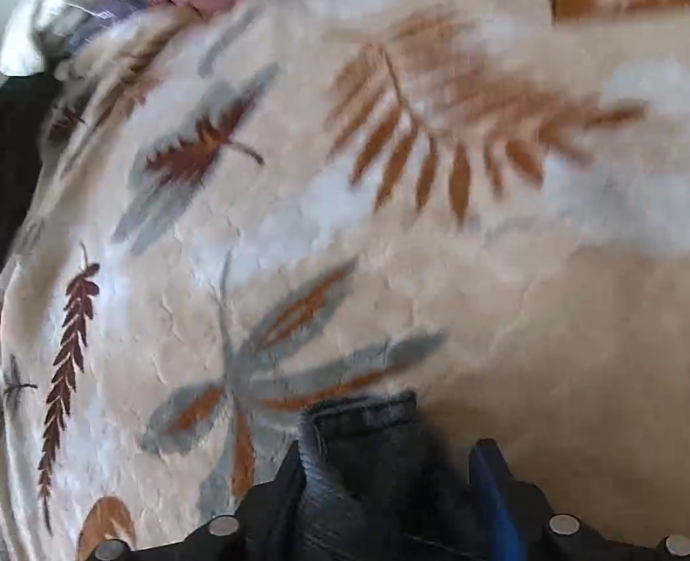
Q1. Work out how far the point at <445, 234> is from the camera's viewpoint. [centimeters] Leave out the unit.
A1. 15.1

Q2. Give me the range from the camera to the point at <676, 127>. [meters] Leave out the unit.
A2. 0.121

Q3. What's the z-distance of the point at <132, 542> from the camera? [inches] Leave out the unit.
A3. 6.8

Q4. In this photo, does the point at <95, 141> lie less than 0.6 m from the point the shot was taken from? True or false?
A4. true

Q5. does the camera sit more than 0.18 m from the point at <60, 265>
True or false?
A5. true

